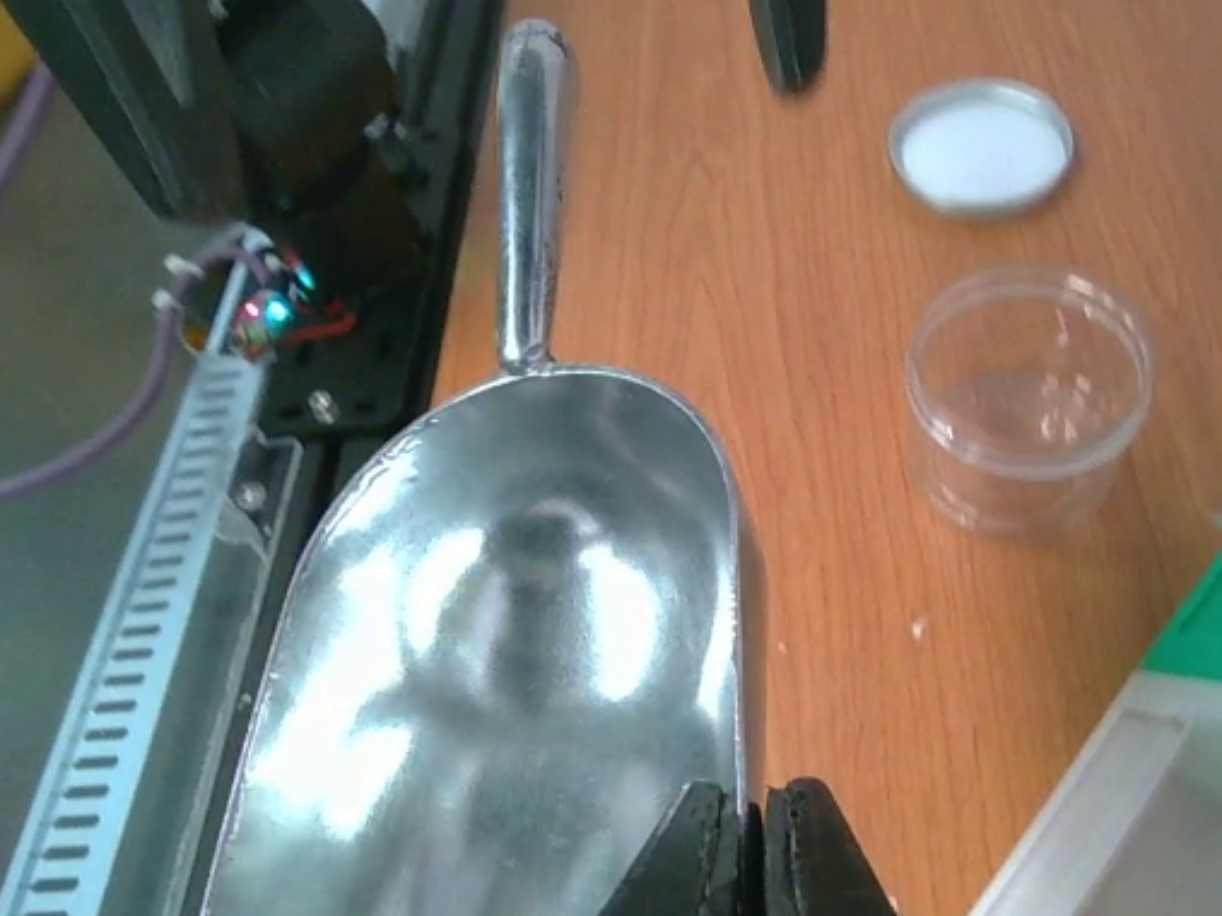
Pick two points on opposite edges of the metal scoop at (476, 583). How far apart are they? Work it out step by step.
Physical span ≈ 6.0 cm
Edge pixels: (316, 535), (759, 668)
Apparent span = sqrt((759 - 316)^2 + (668 - 535)^2) = 463 px
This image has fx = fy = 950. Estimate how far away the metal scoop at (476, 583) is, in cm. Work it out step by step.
Distance from the camera = focal length * physical span / apparent span = 950 * 6.0 / 463 = 12.3 cm
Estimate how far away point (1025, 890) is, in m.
0.262
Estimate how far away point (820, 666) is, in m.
0.342
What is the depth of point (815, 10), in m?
0.119
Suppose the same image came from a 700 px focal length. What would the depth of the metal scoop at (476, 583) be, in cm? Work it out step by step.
Distance from the camera = focal length * physical span / apparent span = 700 * 6.0 / 463 = 9.1 cm
